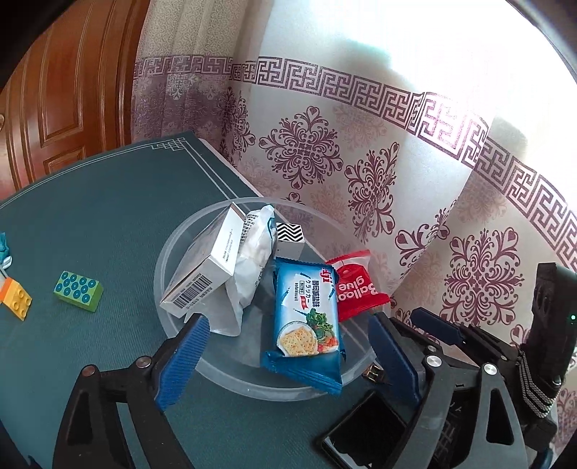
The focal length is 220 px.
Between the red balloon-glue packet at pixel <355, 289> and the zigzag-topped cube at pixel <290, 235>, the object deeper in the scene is the zigzag-topped cube.
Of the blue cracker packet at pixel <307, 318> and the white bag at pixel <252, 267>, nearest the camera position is the blue cracker packet.
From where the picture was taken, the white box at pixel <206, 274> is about 12.7 centimeters away.
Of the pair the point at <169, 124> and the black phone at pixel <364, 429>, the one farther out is the point at <169, 124>.
